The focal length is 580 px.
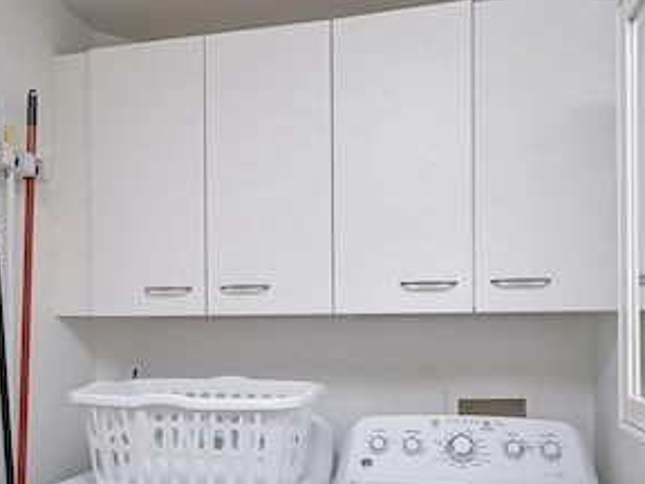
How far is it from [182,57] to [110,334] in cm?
103

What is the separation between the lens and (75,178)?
1957 millimetres

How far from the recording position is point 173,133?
74.3 inches

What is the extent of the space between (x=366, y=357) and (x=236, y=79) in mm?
1004

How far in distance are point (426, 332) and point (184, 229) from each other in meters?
0.88

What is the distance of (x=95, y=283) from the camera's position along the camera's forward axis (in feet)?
6.19

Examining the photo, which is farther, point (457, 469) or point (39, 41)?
point (39, 41)

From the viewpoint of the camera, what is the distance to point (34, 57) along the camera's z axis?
6.32 feet

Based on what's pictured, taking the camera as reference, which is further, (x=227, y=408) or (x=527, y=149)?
(x=527, y=149)

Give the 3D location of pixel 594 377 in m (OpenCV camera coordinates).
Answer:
(0.88, 0.45, 1.90)

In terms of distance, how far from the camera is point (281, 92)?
1.83 meters

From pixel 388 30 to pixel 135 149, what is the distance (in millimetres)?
850

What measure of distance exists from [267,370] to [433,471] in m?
0.72

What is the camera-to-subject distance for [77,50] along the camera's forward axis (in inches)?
86.2

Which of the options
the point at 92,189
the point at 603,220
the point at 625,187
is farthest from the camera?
the point at 92,189

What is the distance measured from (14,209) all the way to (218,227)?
61 centimetres

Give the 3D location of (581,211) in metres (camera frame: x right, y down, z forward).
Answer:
(0.69, -0.07, 1.63)

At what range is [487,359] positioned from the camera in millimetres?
1969

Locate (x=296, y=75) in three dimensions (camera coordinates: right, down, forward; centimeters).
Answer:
(-8, -48, 183)

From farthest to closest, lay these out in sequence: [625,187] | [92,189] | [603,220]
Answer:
[92,189], [603,220], [625,187]

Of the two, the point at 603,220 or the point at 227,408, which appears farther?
the point at 603,220

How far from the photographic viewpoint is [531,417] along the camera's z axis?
1873 millimetres

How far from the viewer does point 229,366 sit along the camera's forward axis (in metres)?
2.11
